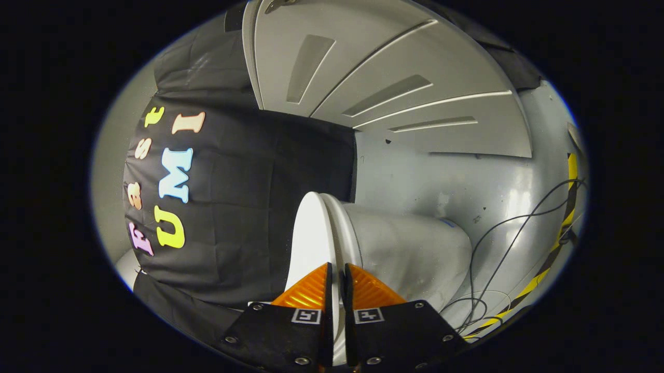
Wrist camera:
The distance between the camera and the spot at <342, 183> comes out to 1160 mm.
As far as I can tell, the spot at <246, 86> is 730 mm from the camera.
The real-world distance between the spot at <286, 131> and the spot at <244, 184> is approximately 454 mm.
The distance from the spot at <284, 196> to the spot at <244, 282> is 724 mm.
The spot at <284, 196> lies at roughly 986 mm from the camera.
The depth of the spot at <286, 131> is 981 mm.
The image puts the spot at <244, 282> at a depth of 845 mm.
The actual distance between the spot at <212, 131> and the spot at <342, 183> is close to 965 mm.
